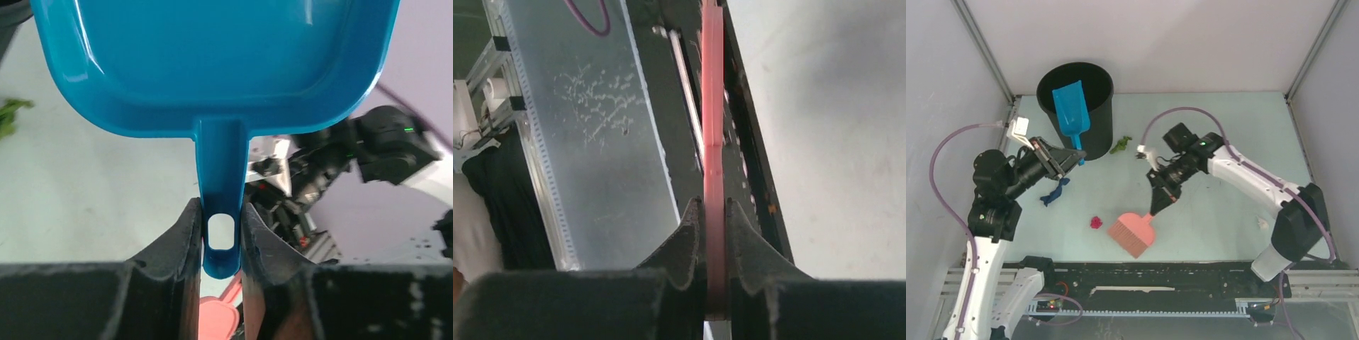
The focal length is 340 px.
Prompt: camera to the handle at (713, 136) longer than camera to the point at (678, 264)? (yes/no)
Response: Yes.

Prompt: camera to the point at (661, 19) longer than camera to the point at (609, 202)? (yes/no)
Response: No.

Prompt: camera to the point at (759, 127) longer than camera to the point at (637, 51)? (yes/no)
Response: No.

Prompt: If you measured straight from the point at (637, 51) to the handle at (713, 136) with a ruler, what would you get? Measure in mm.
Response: 315 mm.

